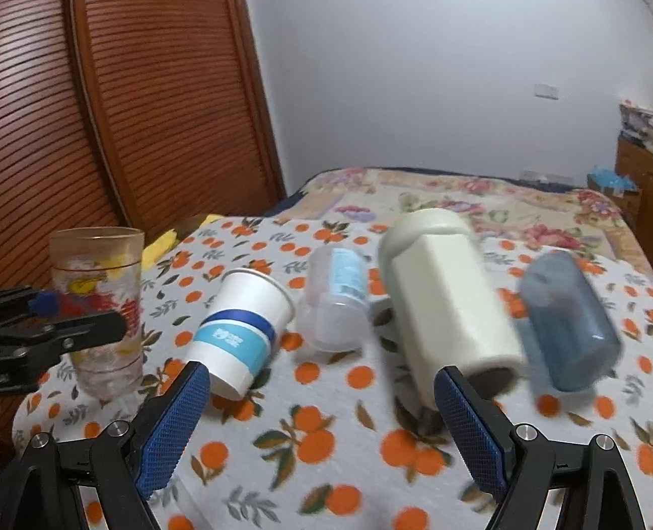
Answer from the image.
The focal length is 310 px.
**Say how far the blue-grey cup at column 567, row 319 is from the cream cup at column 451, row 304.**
About 96 mm

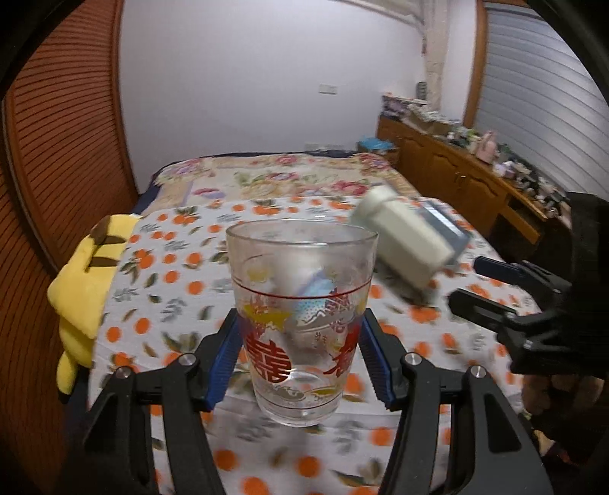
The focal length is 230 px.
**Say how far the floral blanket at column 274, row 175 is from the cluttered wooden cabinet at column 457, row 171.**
About 1249 mm

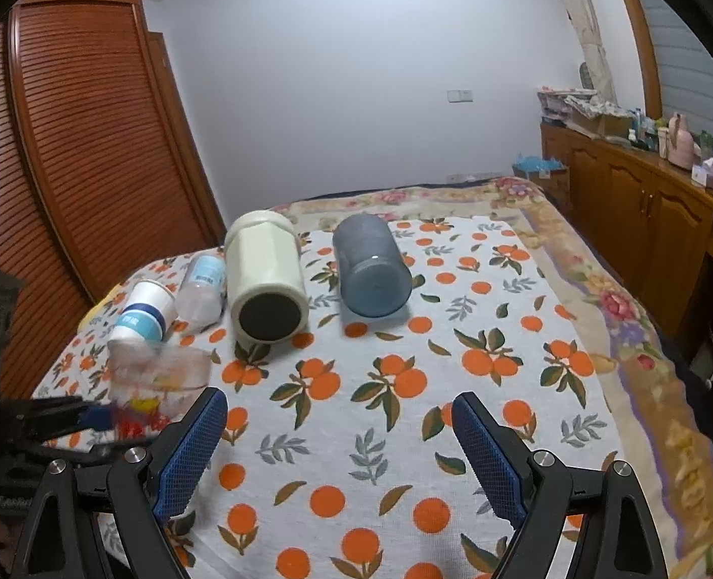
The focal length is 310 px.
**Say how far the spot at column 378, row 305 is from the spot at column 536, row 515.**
About 224 mm

